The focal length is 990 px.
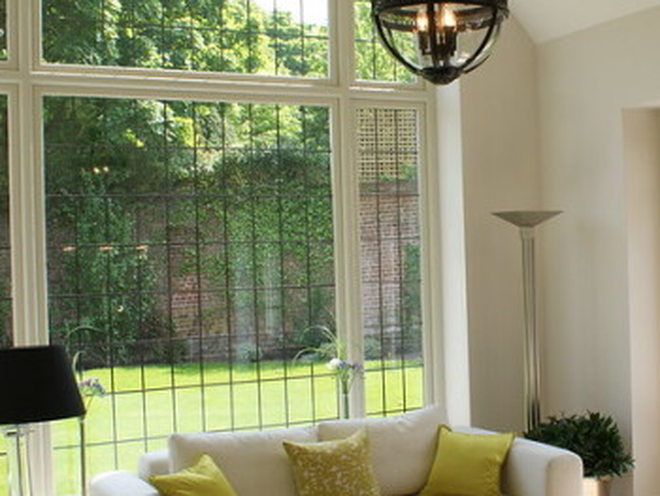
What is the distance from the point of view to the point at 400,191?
5931mm

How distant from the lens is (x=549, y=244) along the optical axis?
19.6 ft

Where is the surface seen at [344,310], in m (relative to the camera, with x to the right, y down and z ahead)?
(0.08, 0.36, 5.72)

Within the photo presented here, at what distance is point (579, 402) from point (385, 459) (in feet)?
5.11

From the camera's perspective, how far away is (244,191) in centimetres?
551

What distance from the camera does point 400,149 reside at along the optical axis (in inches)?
234

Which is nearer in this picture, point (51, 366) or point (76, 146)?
point (51, 366)

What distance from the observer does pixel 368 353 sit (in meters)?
5.81

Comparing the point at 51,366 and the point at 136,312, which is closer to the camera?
the point at 51,366

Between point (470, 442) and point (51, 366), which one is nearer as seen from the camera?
point (51, 366)

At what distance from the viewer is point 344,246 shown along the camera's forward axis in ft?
18.8

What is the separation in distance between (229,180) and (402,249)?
115 cm

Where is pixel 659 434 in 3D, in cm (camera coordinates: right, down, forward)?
(186, 106, 556)

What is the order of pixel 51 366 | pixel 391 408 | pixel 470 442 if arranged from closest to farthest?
pixel 51 366 < pixel 470 442 < pixel 391 408

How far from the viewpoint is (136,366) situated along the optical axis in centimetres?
525

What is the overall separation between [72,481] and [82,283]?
1.01 meters

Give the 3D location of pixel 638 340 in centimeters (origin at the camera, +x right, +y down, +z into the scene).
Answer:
(172, 51, 547)

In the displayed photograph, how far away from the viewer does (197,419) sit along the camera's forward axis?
5395 millimetres

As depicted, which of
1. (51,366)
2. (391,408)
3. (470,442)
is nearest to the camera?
(51,366)

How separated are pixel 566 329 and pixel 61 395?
3.21 meters

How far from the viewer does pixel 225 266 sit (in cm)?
546

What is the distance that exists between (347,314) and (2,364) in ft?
7.72

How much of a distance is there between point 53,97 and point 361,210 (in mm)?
1828
